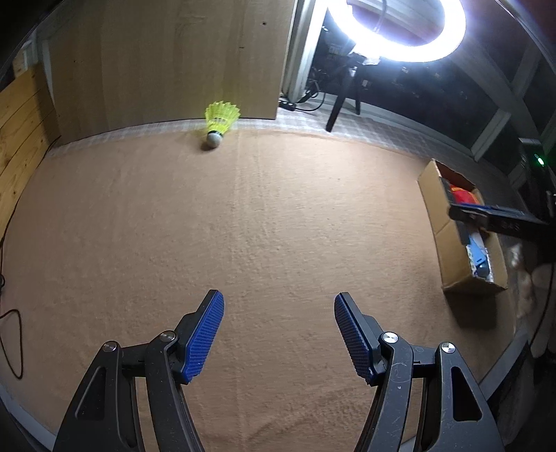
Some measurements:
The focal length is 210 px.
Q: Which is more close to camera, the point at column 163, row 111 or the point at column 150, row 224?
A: The point at column 150, row 224
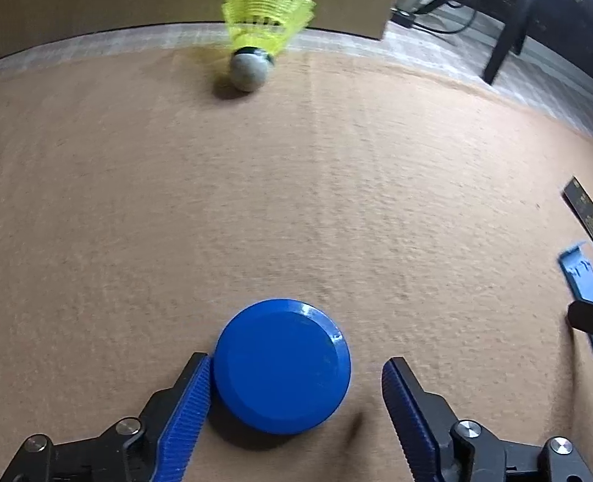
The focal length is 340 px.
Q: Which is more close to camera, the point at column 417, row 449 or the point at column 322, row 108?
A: The point at column 417, row 449
